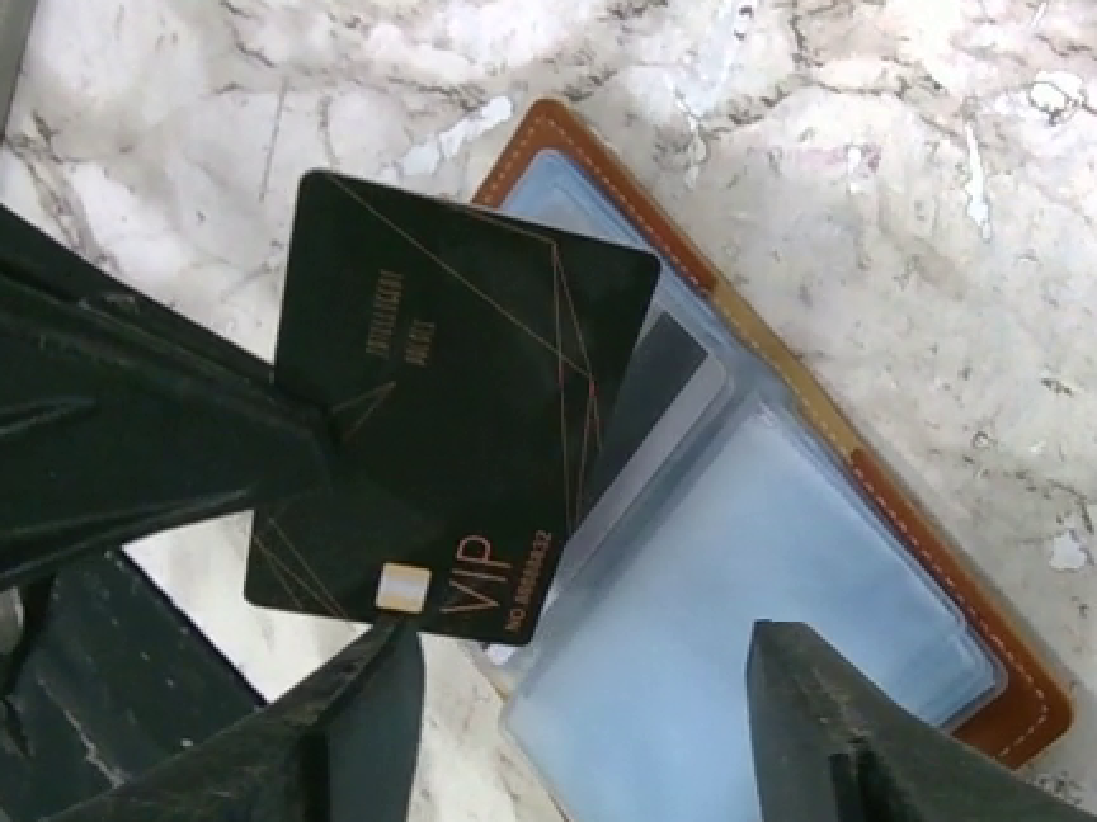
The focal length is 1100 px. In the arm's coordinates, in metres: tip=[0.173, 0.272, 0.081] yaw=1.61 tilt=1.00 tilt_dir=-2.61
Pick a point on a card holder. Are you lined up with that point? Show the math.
Card holder: at (752, 523)
Going straight down, the gripper lands at: (787, 599)
Gap right in the picture ≈ -0.007 m
Gap up in the picture ≈ 0.013 m
Picture right, in the arm's axes = (cos(yaw), sin(yaw)) = (cos(1.61), sin(1.61)) = (-0.039, 0.999)
Picture up, in the arm's axes = (-sin(yaw), cos(yaw)) = (-0.999, -0.039)
Move = gap right × picture right + gap up × picture up = -0.007 × (-0.039, 0.999) + 0.013 × (-0.999, -0.039) = (-0.013, -0.007) m
Target = tip + move = (0.173, 0.272) + (-0.013, -0.007) = (0.160, 0.265) m
Length of the move = √((-0.013)² + (-0.007)²) = 0.015 m
Lined up (within 0.02 m)? 0.015 < 0.02, so yes
